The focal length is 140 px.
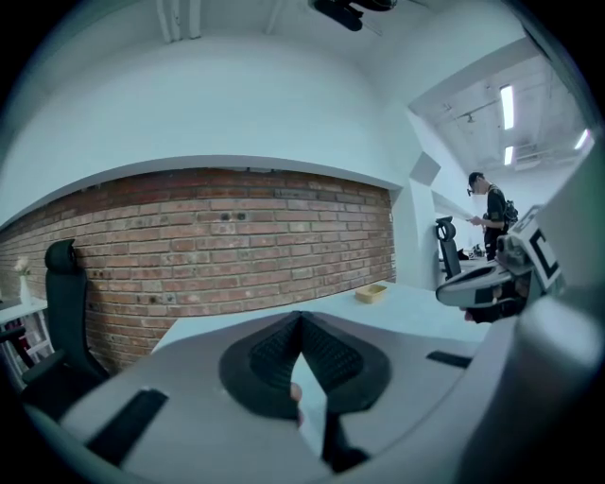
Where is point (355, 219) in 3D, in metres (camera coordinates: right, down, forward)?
(0.343, -0.136, 0.852)

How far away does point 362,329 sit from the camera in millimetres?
68

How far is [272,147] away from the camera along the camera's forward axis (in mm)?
541

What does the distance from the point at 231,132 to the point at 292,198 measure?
1.361 feet

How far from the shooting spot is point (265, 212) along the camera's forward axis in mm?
654

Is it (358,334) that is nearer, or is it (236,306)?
(358,334)

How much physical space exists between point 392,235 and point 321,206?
0.648 m

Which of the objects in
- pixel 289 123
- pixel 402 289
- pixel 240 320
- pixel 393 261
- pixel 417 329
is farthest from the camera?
pixel 393 261

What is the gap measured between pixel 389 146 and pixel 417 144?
0.688 feet

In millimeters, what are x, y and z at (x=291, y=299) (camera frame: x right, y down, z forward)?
(-46, 286, 676)

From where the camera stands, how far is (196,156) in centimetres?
43.4

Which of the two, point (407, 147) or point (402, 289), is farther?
point (407, 147)

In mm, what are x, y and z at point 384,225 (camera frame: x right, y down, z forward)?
(608, -118, 954)

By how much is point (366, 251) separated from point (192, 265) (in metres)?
0.954

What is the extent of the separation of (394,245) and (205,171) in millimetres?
1303

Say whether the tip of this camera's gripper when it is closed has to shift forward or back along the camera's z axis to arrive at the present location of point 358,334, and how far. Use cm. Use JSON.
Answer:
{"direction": "back", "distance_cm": 4.6}

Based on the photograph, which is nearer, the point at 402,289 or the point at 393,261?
the point at 402,289

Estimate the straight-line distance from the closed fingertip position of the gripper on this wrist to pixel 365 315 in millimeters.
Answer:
519

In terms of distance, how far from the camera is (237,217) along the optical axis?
60.8cm

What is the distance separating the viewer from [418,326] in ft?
1.154

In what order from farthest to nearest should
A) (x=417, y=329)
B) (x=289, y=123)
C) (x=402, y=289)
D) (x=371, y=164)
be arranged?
(x=371, y=164) → (x=402, y=289) → (x=289, y=123) → (x=417, y=329)

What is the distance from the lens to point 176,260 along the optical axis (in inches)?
19.65

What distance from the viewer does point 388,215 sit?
3.227 ft

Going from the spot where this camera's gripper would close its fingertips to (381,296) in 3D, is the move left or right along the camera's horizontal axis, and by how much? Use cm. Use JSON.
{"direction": "right", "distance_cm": 38.4}

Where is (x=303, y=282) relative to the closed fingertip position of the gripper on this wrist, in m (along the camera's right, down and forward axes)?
(0.007, 0.153, 0.595)

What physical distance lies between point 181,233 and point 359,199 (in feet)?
3.292

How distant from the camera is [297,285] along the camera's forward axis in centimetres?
69.1
